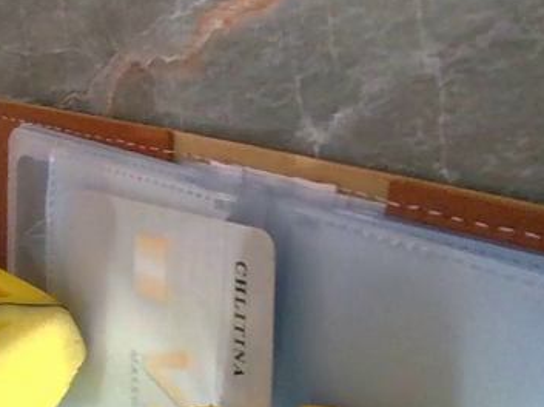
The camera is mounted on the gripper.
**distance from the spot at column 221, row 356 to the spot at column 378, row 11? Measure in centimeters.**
Looks like 5.7 centimeters.

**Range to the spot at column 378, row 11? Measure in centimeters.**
Close to 8.5 centimeters.

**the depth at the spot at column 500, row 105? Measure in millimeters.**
77 millimeters.

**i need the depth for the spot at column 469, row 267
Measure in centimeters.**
7.6 centimeters, roughly.

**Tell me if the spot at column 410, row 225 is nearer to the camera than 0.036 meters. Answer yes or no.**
No

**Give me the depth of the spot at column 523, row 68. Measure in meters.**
Close to 0.075 meters.

